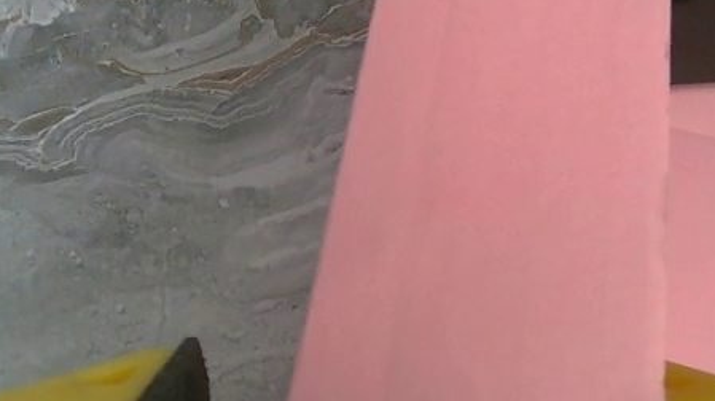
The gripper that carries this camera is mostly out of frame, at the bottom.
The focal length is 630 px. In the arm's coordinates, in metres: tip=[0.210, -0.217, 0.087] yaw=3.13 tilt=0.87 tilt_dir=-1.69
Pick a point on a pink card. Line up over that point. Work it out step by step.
Pink card: at (476, 385)
Where the gripper would land: (386, 382)
Gap right in the image ≈ 0.006 m
Gap up in the image ≈ -0.002 m
Image right, in the arm's axes = (cos(yaw), sin(yaw)) = (cos(3.13), sin(3.13)) = (-1.000, 0.012)
Image up, in the arm's axes = (-sin(yaw), cos(yaw)) = (-0.012, -1.000)
Move = gap right × image right + gap up × image up = 0.006 × (-1.000, 0.012) + (-0.002) × (-0.012, -1.000) = (-0.006, 0.002) m
Goal = tip + move = (0.210, -0.217) + (-0.006, 0.002) = (0.204, -0.215) m
Length of the move = √((-0.006)² + 0.002²) = 0.006 m
Lined up before moving (within 0.02 m)? 0.006 < 0.02, so yes
